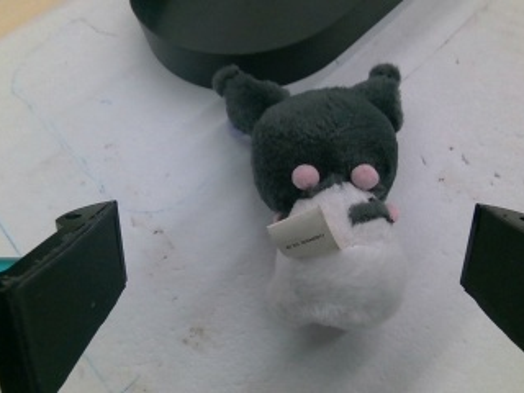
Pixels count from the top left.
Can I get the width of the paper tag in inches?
0.6 in

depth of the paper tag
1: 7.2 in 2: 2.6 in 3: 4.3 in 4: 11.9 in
3

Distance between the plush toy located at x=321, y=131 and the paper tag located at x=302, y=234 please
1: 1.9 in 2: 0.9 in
1

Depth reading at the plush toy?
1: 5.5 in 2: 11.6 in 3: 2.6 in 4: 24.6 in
1

